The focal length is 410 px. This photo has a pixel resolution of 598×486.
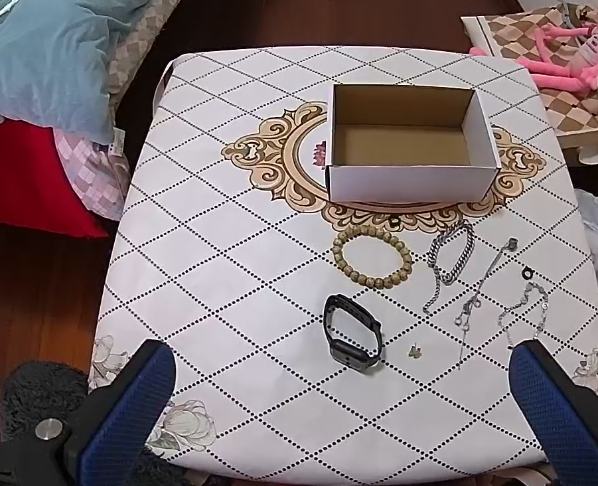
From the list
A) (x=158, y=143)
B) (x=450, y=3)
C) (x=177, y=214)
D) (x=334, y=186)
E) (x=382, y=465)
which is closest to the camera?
(x=382, y=465)

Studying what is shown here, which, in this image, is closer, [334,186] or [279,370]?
[279,370]

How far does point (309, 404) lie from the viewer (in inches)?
14.57

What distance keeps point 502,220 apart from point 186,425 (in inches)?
16.30

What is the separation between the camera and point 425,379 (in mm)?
369

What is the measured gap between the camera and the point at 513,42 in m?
0.875

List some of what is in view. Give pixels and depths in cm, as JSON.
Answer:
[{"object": "open box", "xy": [410, 172], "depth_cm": 39.7}, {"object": "watch", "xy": [354, 334], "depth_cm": 39.6}]

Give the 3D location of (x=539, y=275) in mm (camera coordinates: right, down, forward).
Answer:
(269, 39, 400)

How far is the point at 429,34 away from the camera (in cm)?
125.9

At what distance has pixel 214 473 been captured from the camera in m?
0.353

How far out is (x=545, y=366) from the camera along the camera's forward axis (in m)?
0.087

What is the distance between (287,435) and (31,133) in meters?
0.591

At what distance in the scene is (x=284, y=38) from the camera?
1.286 meters

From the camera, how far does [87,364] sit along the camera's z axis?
2.763ft

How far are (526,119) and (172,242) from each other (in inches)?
19.75

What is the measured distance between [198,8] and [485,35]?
112.6 centimetres

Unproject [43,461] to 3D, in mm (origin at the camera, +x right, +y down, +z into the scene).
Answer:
(-51, 43, 60)

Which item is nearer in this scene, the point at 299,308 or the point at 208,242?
the point at 299,308
